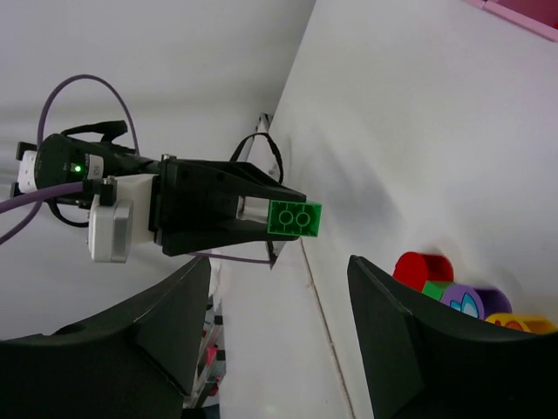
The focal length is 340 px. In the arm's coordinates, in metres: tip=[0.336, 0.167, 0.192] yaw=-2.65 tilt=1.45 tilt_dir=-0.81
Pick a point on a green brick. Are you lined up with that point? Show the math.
Green brick: pixel (289, 218)
Where the gripper would land, going straight down: right of the picture
Gap right in the picture ~ -0.129 m
Gap up in the picture ~ 0.084 m
Picture right, in the arm's axes = (cos(yaw), sin(yaw)) = (cos(-2.65), sin(-2.65)) = (-0.882, -0.472)
Picture up, in the arm's axes = (-sin(yaw), cos(yaw)) = (0.472, -0.882)
Move = gap right * picture right + gap up * picture up = -0.129 * (-0.882, -0.472) + 0.084 * (0.472, -0.882) = (0.153, -0.013) m
New position = tip + move = (0.336, 0.167) + (0.153, -0.013) = (0.489, 0.154) m
Length of the move = sqrt(0.153**2 + (-0.013)**2) = 0.154 m
Lined up (within 0.02 m)? 0.154 >= 0.02, so no
